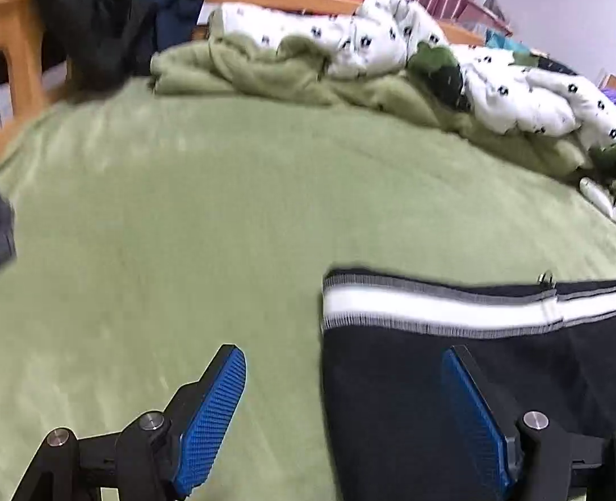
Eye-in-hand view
Range to the spot at (334, 374)?
26.2 cm

nearer the camera? the spot at (138, 104) or the spot at (540, 305)
the spot at (540, 305)

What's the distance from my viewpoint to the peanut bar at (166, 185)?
not in this picture

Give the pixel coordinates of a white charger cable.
not in view

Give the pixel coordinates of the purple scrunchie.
not found

